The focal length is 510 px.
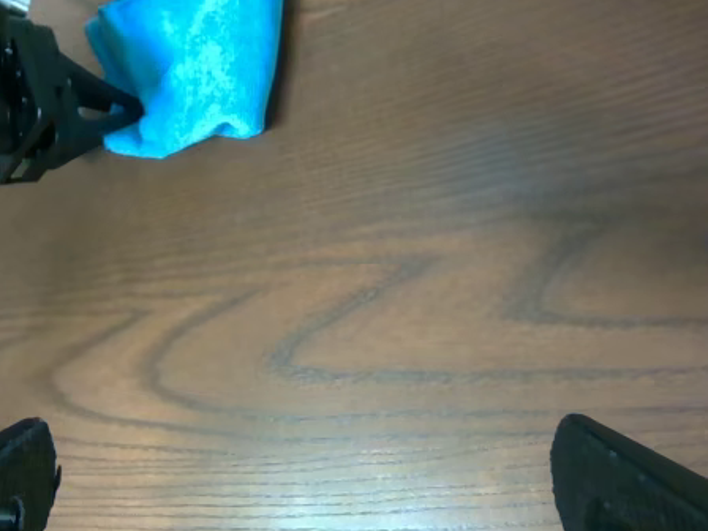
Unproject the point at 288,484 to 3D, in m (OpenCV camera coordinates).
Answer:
(-0.037, 0.123, 0.283)

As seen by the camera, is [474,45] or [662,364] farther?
[474,45]

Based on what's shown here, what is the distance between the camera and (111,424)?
32.7 cm

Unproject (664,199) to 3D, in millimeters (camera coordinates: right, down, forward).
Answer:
(146, -31, 259)

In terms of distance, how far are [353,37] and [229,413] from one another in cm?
25.0

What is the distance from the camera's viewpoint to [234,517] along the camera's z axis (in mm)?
289

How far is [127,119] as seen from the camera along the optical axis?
33.9cm

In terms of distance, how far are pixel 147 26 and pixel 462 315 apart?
28.3 cm

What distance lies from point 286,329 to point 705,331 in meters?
0.204

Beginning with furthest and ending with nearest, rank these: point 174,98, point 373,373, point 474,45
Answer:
1. point 174,98
2. point 474,45
3. point 373,373

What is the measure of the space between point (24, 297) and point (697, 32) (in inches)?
18.17

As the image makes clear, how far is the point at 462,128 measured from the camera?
0.297 meters

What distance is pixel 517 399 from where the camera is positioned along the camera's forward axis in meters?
0.259

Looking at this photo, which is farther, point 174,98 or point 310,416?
point 174,98

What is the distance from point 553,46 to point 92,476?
1.265 ft

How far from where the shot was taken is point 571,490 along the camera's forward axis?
9.4cm

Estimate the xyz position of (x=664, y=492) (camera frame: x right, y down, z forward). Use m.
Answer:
(0.040, 0.030, 0.072)

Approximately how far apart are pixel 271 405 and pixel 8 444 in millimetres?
227

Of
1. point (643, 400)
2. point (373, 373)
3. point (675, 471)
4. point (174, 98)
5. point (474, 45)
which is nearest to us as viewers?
point (675, 471)

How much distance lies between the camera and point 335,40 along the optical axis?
33.6 centimetres

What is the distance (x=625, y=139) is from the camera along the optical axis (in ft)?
0.887

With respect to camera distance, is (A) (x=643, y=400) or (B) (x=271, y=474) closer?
(A) (x=643, y=400)

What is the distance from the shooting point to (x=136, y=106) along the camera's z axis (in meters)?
0.343
